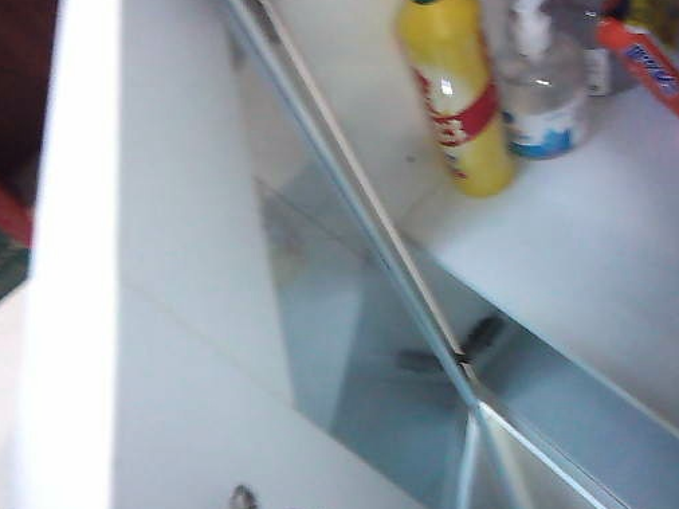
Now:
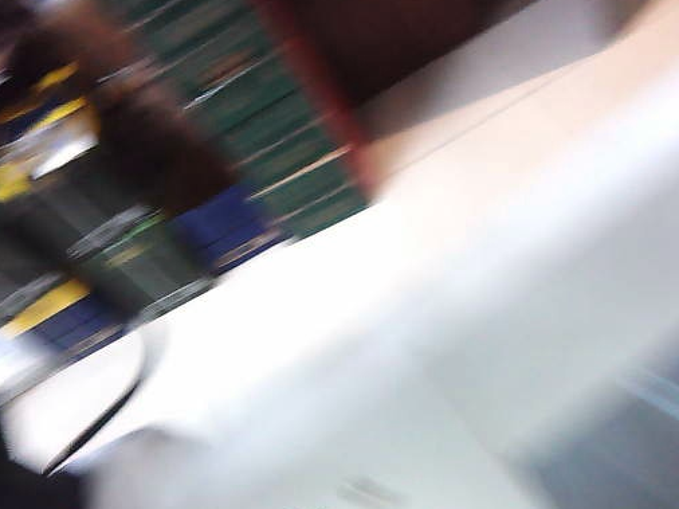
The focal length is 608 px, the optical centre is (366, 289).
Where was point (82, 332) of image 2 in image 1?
out of view
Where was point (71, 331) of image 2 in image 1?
out of view
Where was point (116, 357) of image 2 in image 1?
out of view
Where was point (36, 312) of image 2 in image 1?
out of view
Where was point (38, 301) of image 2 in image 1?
out of view
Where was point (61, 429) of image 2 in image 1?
out of view
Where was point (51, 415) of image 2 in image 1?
out of view
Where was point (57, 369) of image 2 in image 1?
out of view
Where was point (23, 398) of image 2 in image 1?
out of view
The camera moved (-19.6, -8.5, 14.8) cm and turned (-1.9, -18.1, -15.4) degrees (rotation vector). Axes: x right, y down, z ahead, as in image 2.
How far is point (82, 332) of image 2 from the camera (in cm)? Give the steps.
In image 1: out of view, so can't triangulate
Estimated depth ≈ 56.7 cm
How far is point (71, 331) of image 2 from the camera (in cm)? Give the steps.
In image 1: out of view, so can't triangulate
Estimated depth ≈ 56.4 cm
